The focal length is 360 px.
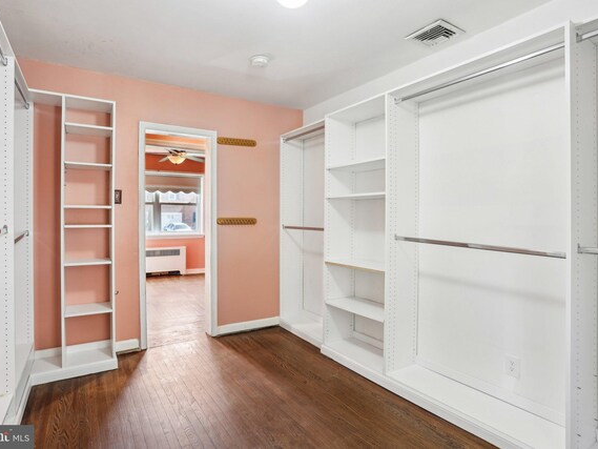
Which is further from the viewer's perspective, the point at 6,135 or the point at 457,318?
the point at 457,318

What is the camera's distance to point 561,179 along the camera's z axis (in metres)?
2.05

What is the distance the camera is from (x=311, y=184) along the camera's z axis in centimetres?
416

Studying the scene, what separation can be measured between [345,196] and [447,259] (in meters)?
0.97

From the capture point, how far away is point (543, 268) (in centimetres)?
214

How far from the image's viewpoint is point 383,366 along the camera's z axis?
9.06 feet

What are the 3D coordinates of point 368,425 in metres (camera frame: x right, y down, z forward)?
(0.43, 1.25, 2.23)

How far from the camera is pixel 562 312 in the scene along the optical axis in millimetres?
2052

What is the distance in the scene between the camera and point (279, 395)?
259 cm

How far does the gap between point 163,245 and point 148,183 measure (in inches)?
57.0

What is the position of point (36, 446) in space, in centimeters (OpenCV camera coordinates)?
(-148, 125, 201)

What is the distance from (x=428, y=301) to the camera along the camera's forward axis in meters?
2.81

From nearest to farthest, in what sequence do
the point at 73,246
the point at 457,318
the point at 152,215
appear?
the point at 457,318 < the point at 73,246 < the point at 152,215

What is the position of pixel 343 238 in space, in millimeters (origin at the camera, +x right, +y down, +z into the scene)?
(425, 132, 3451)

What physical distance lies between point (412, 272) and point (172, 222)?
257 inches

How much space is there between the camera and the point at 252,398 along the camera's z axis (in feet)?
8.39

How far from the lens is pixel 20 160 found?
284 centimetres

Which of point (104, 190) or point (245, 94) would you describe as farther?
point (245, 94)

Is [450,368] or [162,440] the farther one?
[450,368]

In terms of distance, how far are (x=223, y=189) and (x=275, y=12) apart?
1996 millimetres

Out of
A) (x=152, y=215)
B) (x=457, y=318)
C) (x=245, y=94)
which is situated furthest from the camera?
(x=152, y=215)

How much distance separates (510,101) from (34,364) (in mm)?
4008

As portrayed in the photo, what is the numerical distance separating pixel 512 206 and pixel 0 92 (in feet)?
10.2
